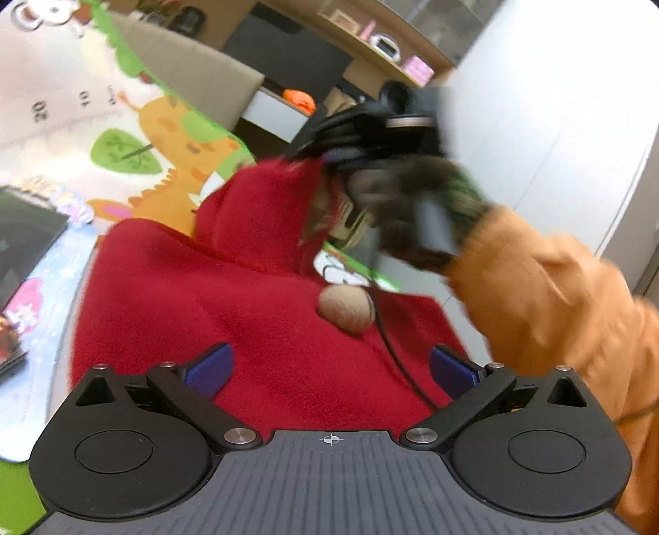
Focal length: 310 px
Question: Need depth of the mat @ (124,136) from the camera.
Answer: 42.6 cm

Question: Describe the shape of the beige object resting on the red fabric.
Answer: It is rounded, roughly like an egg or a ball.

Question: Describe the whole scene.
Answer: A piece of red fabric lies in front of a dark gripper, on or beside a colorful surface printed with cartoon animals. A person's arm in an orange sleeve reaches in from the right, with a gloved hand holding a black device that has a cable. Shelves with small items and a white wall or cabinet are in the background, and the view is tilted.

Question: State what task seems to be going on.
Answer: Someone in an orange sleeve and a glove seems to be using a hand-held device to handle the red cloth.

